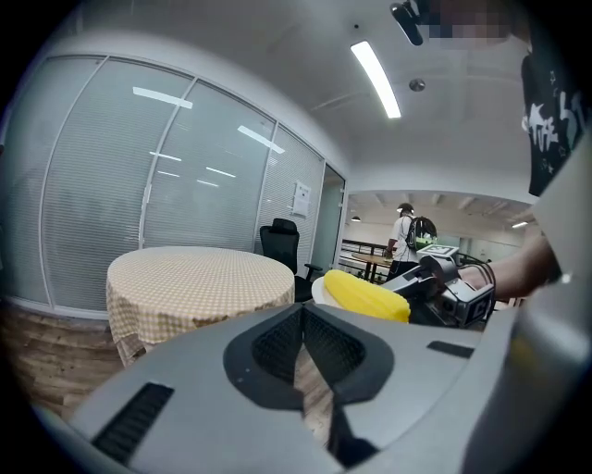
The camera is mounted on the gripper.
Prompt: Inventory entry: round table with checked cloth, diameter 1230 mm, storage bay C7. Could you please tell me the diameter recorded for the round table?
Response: 1230 mm

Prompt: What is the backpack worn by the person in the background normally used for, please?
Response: Carrying belongings

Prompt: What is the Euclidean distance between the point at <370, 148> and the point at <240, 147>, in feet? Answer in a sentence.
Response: Measured point to point, the point at <370, 148> and the point at <240, 147> are 9.4ft apart.

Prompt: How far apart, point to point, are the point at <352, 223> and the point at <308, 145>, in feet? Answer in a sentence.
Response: The actual distance between the point at <352, 223> and the point at <308, 145> is close to 10.1ft.

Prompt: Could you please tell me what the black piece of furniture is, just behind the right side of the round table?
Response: An office chair

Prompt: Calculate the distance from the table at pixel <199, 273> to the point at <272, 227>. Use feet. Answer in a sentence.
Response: From the table at pixel <199, 273> to the point at <272, 227> it is 3.2ft.

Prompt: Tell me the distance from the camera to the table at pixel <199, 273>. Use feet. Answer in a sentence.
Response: The scene depth at the table at pixel <199, 273> is 1.8ft.

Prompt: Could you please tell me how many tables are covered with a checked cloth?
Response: One

